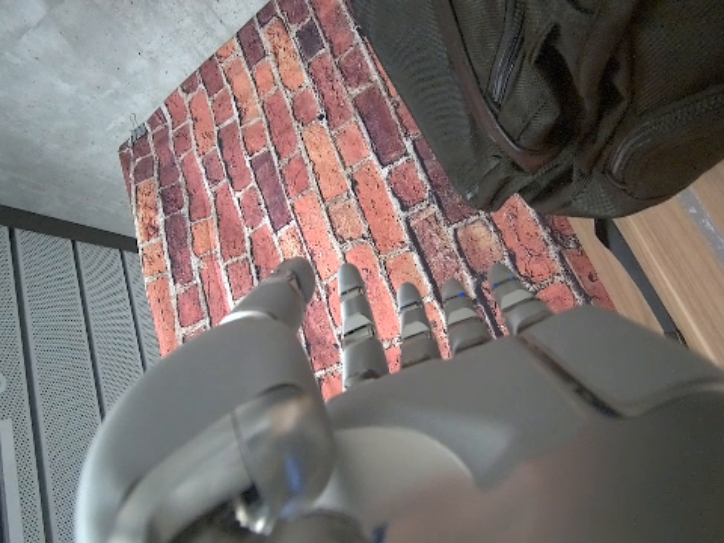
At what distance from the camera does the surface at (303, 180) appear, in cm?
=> Approx. 73.8 cm.
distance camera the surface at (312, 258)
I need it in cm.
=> Approx. 69.5 cm.
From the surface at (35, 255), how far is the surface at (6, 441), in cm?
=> Approx. 60.1 cm.
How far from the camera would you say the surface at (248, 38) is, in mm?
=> Approx. 889 mm.
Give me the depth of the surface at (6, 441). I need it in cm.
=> Approx. 100.4 cm.
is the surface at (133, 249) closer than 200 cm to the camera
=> Yes.
